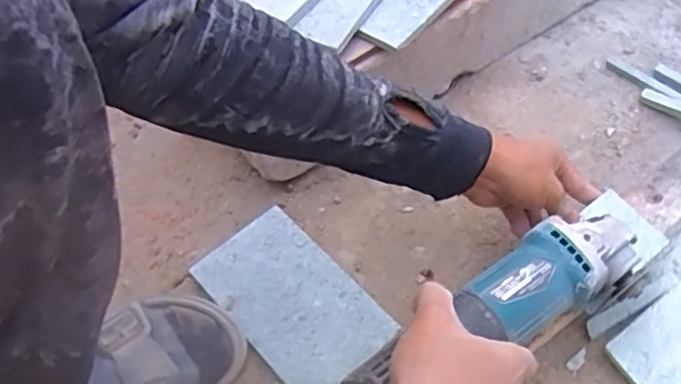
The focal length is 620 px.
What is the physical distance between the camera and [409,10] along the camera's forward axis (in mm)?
602

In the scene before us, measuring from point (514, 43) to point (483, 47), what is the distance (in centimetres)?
5.6

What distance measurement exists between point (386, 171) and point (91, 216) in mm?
212

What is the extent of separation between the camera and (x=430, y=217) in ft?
1.99

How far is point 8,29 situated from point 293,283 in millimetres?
391

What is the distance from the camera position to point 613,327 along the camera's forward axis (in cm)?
49.6

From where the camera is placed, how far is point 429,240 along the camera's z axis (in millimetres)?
591

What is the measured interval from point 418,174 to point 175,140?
1.144ft

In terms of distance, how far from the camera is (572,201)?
52.9 centimetres

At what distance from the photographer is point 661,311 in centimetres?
48.1

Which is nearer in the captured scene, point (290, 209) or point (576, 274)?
point (576, 274)

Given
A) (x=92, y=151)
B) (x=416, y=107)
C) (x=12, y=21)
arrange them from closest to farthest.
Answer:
1. (x=12, y=21)
2. (x=92, y=151)
3. (x=416, y=107)

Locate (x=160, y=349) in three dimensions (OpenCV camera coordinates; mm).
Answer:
(-139, 125, 514)

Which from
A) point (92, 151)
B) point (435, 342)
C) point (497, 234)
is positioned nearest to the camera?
point (92, 151)

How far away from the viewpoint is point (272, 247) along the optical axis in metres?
0.60

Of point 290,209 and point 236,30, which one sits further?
point 290,209

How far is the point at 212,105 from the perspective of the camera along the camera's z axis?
1.286 feet

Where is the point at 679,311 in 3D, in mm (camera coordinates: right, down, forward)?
(281, 99, 477)

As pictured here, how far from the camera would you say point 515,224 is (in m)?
0.52

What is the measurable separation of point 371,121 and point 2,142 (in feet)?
0.79

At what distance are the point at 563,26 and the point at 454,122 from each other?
376mm

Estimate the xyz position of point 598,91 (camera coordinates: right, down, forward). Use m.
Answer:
(0.289, -0.113, 0.664)

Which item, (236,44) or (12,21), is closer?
(12,21)
